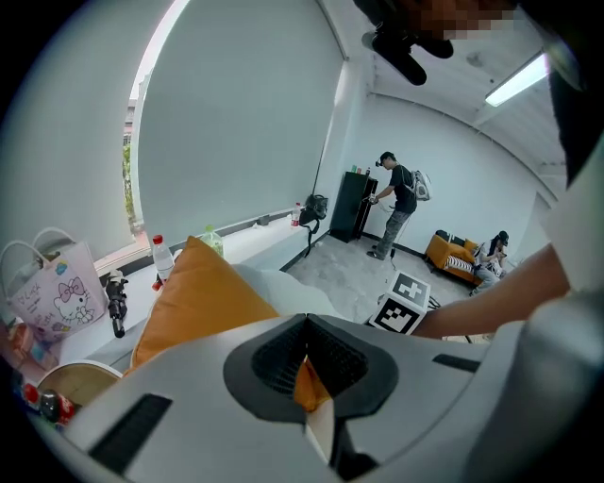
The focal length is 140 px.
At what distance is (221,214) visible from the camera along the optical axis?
0.704m

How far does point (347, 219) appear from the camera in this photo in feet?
6.907

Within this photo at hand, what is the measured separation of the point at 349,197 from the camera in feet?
6.522

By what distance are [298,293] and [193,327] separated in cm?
60.8

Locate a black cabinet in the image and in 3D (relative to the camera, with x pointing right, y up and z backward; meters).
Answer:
(351, 204), at (0.678, 0.585, -2.004)

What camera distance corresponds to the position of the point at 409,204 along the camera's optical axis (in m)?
1.573

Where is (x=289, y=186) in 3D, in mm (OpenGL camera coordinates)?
(-144, 516, -1220)

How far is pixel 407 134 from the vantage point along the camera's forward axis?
70.51 inches

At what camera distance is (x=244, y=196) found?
810mm

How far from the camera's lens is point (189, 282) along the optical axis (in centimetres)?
20.9

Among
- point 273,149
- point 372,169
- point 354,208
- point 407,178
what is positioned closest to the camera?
point 273,149

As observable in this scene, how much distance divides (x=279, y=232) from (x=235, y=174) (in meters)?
0.522

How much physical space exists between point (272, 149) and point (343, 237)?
1.693 m

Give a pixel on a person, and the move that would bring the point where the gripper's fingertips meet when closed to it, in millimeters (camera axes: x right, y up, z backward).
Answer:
(397, 204), offset (1220, 583, -1563)

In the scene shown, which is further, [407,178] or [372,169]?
[372,169]

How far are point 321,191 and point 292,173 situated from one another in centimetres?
68.0

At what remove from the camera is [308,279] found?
1.248 m

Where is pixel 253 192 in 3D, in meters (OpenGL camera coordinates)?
(-0.336, 0.331, -0.864)

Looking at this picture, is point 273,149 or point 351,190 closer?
point 273,149
